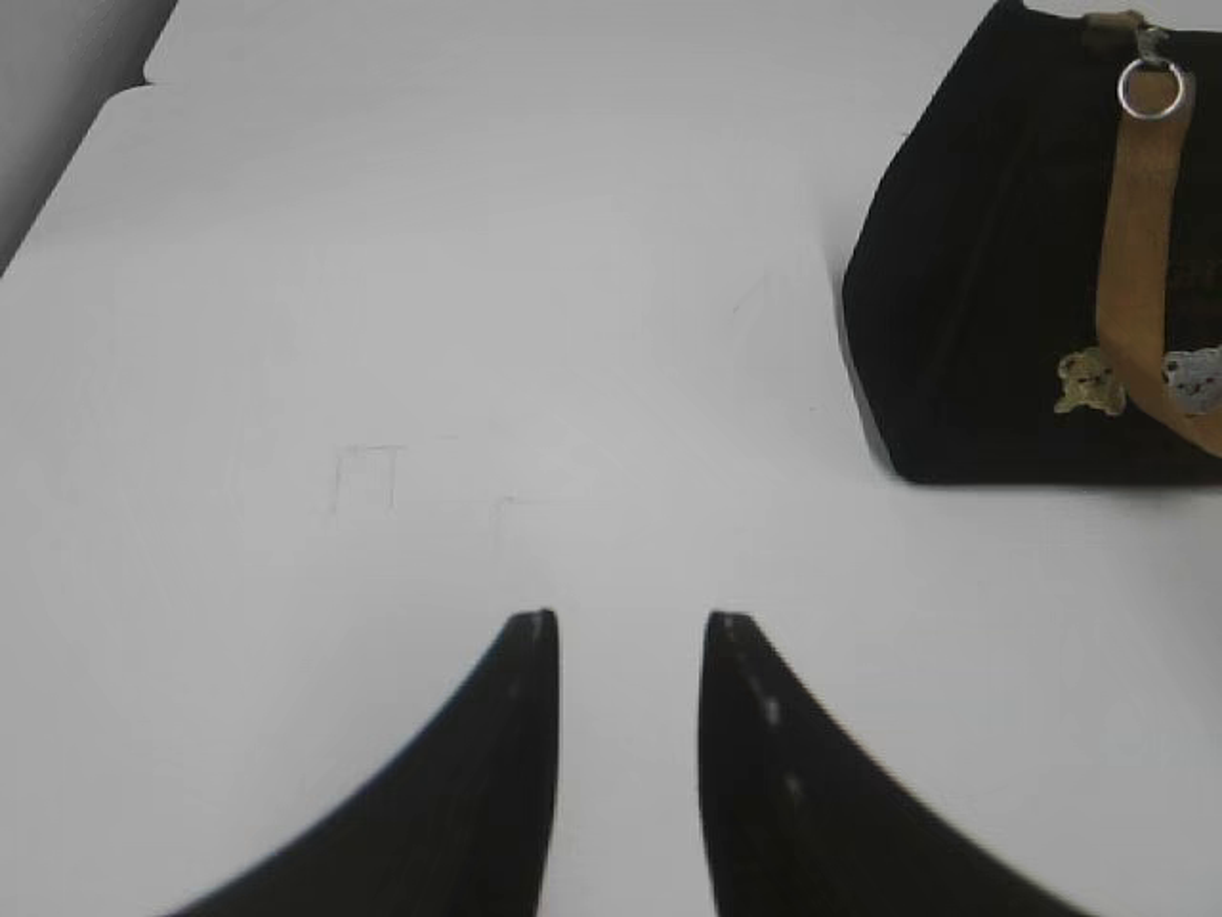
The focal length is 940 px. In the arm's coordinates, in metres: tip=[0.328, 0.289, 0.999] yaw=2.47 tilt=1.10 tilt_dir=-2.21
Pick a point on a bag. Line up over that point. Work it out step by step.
Bag: at (993, 268)
Where the gripper would land: below the image
Offset right in the image ≈ 0.148 m
Offset up in the image ≈ 0.262 m
Image right, in the arm's axes = (cos(yaw), sin(yaw)) = (cos(2.47), sin(2.47)) = (-0.783, 0.622)
Image up, in the arm's axes = (-sin(yaw), cos(yaw)) = (-0.622, -0.783)
Move = offset right × image right + offset up × image up = 0.148 × (-0.783, 0.622) + 0.262 × (-0.622, -0.783) = (-0.279, -0.113) m
Goal = tip + move = (0.328, 0.289) + (-0.279, -0.113) = (0.049, 0.176) m
Distance to move = √((-0.279)² + (-0.113)²) = 0.301 m
Already lined up (within 0.02 m)? 0.301 ≥ 0.02, so no
